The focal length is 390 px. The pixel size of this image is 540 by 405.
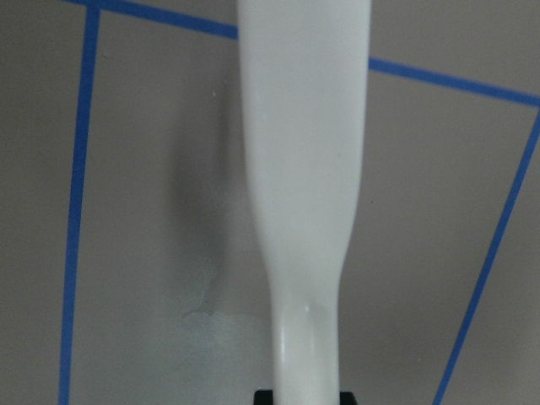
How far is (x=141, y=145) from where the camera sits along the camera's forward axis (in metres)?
0.324

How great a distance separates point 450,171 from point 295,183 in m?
0.268

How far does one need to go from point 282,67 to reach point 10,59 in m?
0.243

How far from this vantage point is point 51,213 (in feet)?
1.083

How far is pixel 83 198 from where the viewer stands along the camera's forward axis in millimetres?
330

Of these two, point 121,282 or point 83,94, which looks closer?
point 83,94

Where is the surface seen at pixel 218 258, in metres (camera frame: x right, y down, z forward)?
(-0.049, 0.053, 0.363)

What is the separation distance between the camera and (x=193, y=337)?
15.10 inches

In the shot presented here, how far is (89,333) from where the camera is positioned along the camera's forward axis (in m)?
0.367

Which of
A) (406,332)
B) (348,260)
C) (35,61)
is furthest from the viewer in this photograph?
(406,332)

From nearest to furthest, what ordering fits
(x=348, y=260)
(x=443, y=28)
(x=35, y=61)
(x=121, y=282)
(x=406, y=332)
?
(x=35, y=61) → (x=443, y=28) → (x=121, y=282) → (x=348, y=260) → (x=406, y=332)

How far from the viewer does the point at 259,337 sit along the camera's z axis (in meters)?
0.394

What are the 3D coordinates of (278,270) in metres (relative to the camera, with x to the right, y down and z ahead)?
(0.003, 0.026, 0.144)

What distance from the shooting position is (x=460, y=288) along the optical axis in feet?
1.340

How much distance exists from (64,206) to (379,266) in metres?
0.294

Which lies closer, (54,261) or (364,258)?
(54,261)

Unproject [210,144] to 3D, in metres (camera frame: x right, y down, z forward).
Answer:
(-0.051, -0.048, 0.331)

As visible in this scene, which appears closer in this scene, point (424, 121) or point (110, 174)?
point (110, 174)

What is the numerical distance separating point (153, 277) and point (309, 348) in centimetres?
25.8

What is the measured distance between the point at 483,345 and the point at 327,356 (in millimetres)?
389

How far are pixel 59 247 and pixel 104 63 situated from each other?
0.530ft

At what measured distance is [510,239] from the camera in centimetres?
39.9

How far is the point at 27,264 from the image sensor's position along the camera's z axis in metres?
0.340
